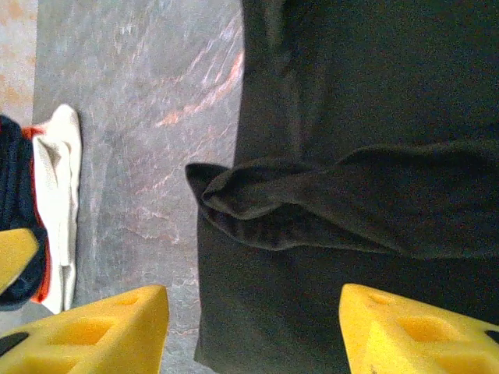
[request] Is it false that the fabric at (58, 148) sits left of the photo's centre?
[reply] no
[request] Suppose the picture is rotated 270 degrees counterclockwise. Is the fabric at (58, 148) then in the top or bottom half?
[reply] top
